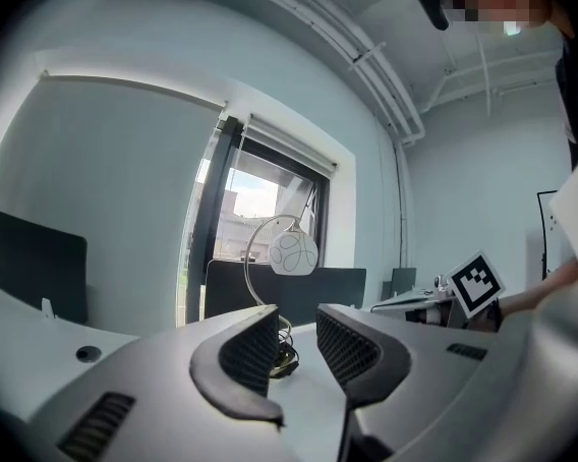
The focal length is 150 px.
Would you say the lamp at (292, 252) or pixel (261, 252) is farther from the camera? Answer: pixel (261, 252)
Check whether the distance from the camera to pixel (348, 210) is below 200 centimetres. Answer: Yep
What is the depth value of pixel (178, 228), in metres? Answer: 0.541
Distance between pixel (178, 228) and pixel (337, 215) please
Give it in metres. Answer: 0.959
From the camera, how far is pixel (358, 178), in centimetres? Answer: 100.0
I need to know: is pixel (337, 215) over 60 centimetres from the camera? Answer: Yep
